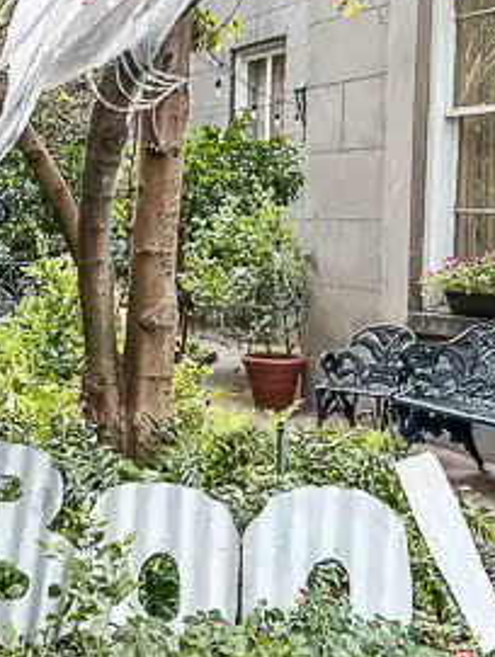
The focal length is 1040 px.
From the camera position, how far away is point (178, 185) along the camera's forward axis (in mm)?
4774

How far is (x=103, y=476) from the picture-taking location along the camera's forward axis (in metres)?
4.24

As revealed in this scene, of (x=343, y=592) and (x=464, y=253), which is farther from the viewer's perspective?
(x=464, y=253)

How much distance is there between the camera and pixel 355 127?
834 centimetres

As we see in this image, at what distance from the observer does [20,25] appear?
10.6 ft

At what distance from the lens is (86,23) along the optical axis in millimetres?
3186

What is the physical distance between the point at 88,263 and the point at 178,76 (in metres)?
0.95

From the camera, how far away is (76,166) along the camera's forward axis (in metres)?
10.2

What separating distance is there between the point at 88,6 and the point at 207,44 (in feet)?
7.92

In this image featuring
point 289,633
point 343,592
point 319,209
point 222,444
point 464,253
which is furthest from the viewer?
point 319,209

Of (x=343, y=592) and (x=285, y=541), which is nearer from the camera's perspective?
(x=285, y=541)

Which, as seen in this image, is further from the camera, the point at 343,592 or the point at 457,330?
the point at 457,330

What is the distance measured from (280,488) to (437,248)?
148 inches

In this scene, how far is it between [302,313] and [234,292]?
0.80 meters

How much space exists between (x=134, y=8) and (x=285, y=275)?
223 inches

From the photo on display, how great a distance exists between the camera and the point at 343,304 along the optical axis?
8.62 meters

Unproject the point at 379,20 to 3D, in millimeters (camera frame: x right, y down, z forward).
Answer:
(1015, -2381, 8012)

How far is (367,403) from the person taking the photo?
25.8ft

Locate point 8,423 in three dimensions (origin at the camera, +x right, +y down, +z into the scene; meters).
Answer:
(-1.15, 0.46, 4.93)

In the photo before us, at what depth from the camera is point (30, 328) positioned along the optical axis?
645cm

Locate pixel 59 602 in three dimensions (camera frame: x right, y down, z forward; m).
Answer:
(-0.59, 0.85, 3.24)

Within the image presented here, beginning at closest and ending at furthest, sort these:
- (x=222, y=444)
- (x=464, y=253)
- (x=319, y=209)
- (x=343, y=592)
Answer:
(x=343, y=592)
(x=222, y=444)
(x=464, y=253)
(x=319, y=209)

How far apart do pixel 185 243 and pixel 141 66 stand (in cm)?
574
